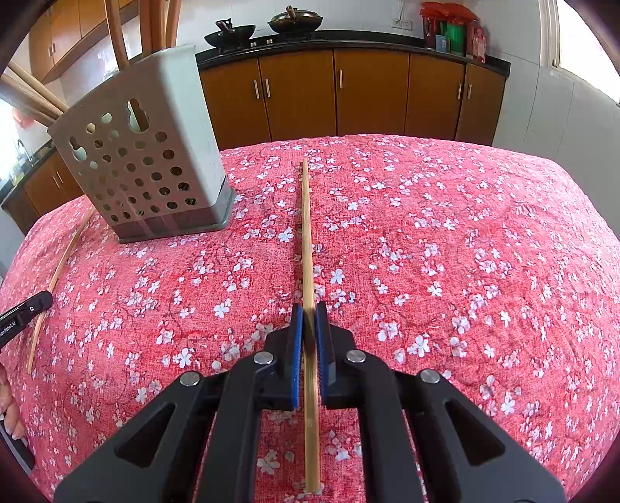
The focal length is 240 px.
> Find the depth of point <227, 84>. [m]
Maybe 0.988 metres.
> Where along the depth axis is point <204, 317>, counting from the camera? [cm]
13.3 centimetres or so.
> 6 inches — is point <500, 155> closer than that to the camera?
no
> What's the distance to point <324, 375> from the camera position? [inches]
Its depth is about 2.6 inches.
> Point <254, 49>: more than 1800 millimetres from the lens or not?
no
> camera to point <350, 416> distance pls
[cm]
It's 9.3 centimetres away.
